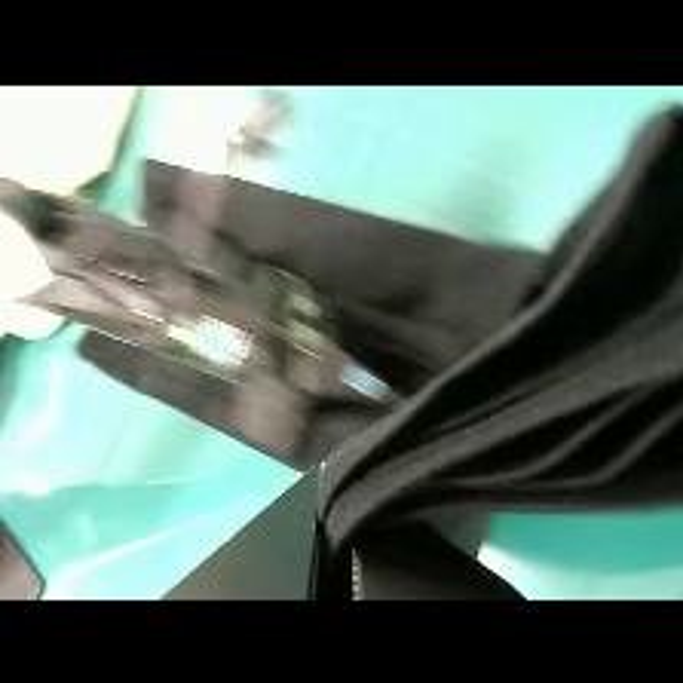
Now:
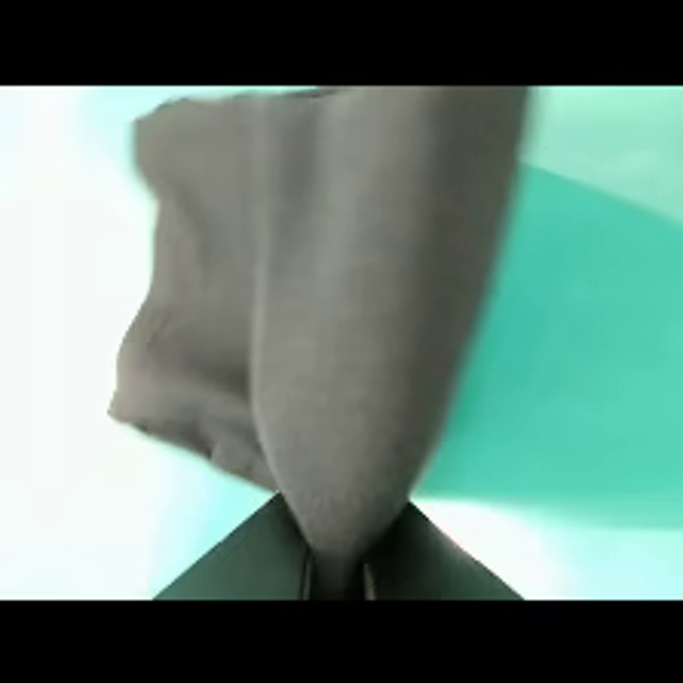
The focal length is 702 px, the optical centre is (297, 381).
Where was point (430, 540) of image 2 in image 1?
on the gripper
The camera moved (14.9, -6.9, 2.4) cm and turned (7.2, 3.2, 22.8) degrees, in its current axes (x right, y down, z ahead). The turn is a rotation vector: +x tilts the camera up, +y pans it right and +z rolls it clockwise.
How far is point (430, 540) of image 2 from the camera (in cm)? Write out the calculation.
In image 1: it moves with the camera, so can't triangulate
Depth ≈ 12.4 cm
